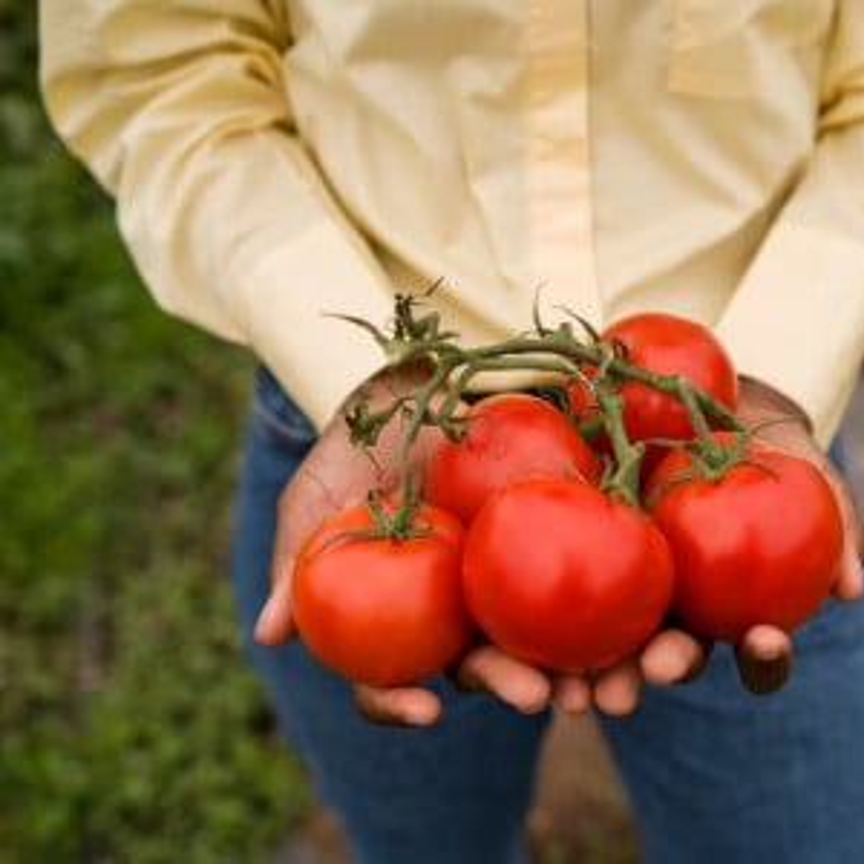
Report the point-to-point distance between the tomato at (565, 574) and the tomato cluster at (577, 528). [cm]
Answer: About 1.6 centimetres.
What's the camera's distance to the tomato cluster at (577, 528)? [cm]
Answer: About 80.9 centimetres.
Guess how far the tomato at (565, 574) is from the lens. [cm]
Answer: About 81.0 centimetres.
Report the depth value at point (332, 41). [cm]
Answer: About 92.3 centimetres.
